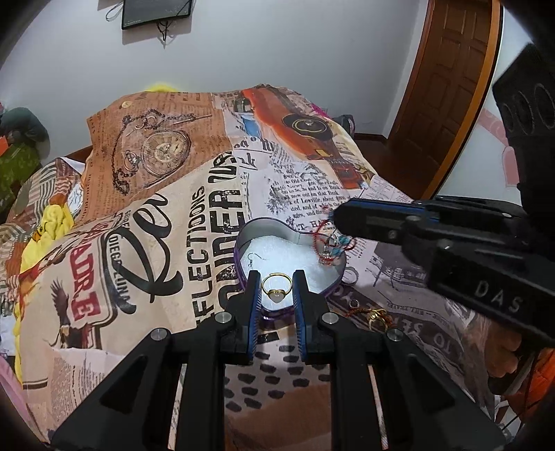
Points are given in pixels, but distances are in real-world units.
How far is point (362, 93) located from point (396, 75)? About 0.484m.
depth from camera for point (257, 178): About 0.292m.
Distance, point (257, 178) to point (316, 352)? About 0.255m.
